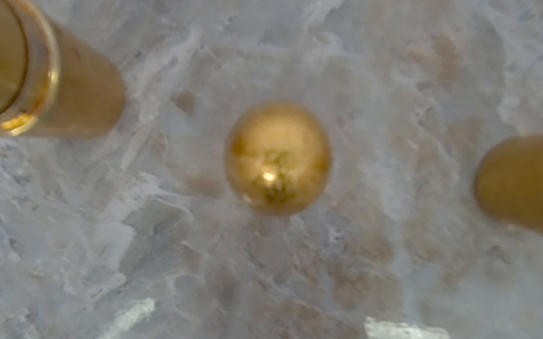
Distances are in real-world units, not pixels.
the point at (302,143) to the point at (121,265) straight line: 6.0 cm
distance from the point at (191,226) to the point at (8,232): 4.4 cm
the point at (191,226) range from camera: 9.9 cm
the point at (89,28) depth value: 9.7 cm
